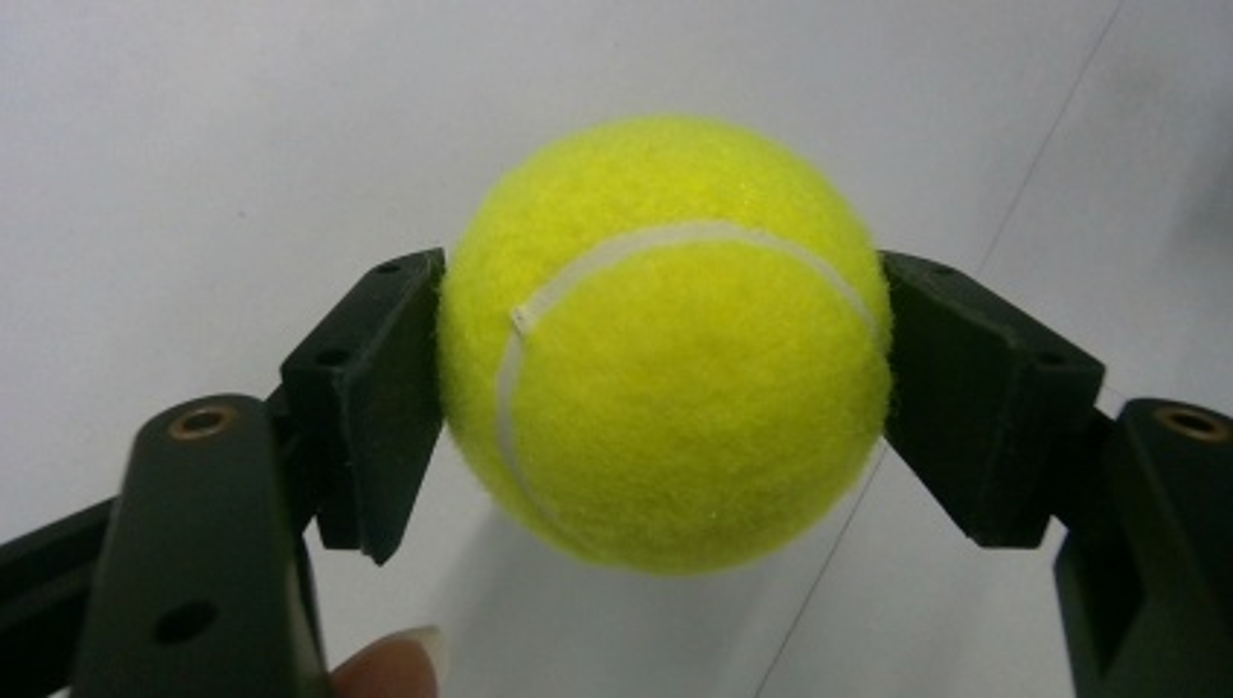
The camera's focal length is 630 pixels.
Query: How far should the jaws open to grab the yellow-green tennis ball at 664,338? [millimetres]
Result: From the image, the width of the yellow-green tennis ball at 664,338 is estimated at 66 mm.
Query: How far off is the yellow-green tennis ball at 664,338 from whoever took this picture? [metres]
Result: From the viewpoint of this photo, the yellow-green tennis ball at 664,338 is 0.080 m away.
